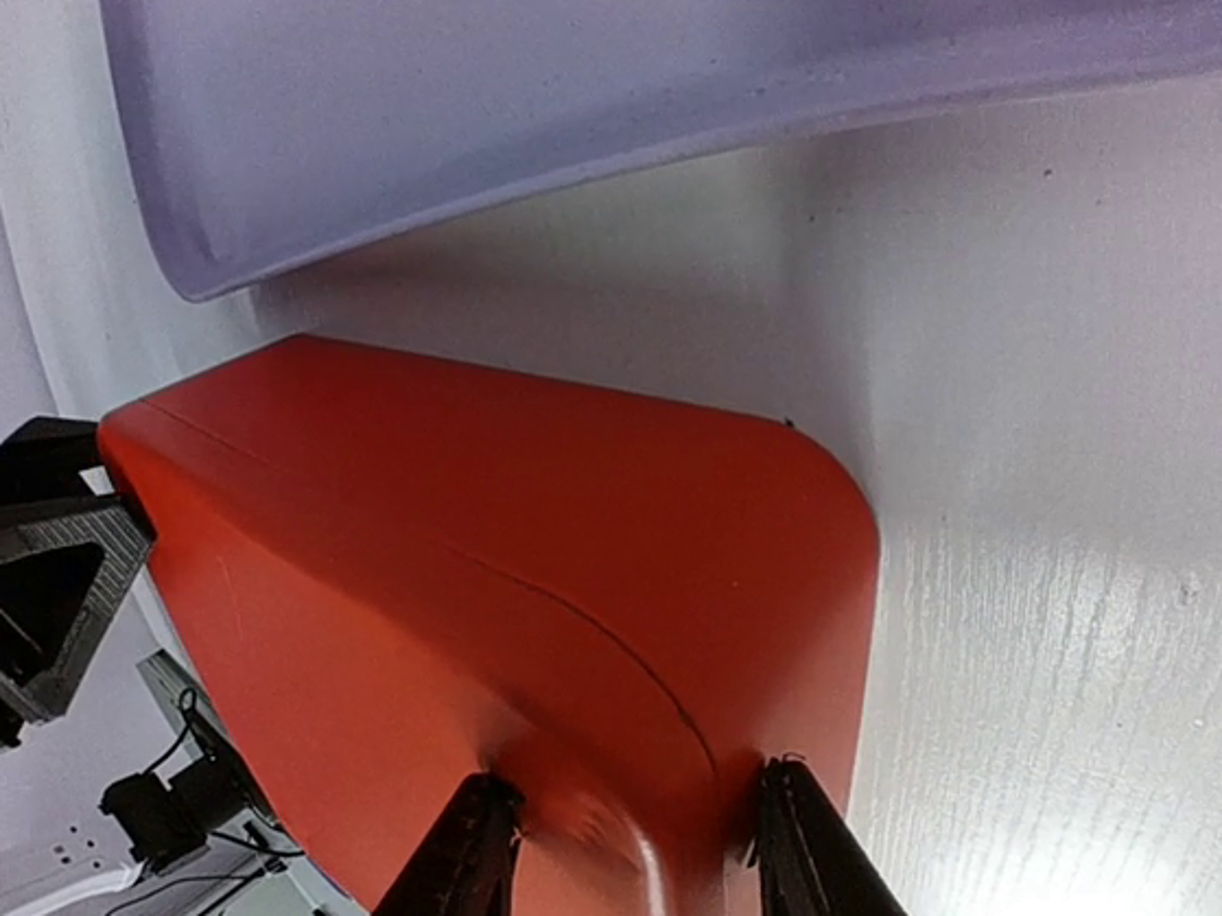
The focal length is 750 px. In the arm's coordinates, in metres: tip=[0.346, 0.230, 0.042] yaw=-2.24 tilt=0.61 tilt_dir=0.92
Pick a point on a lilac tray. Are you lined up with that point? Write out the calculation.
Lilac tray: pixel (344, 73)
Going straight down, the gripper lands at: (633, 806)
Error right in the picture ≈ -0.104 m
Error up in the picture ≈ 0.093 m
Picture right, in the arm's axes = (cos(yaw), sin(yaw)) = (cos(-2.24), sin(-2.24)) = (-0.620, -0.784)
Picture up, in the arm's axes = (-sin(yaw), cos(yaw)) = (0.784, -0.620)
Move = error right × picture right + error up × picture up = -0.104 × (-0.620, -0.784) + 0.093 × (0.784, -0.620) = (0.137, 0.024) m
Target = tip + move = (0.346, 0.230) + (0.137, 0.024) = (0.483, 0.254) m
Length of the move = √(0.137² + 0.024²) = 0.139 m
Lined up (within 0.02 m)? 0.139 ≥ 0.02, so no
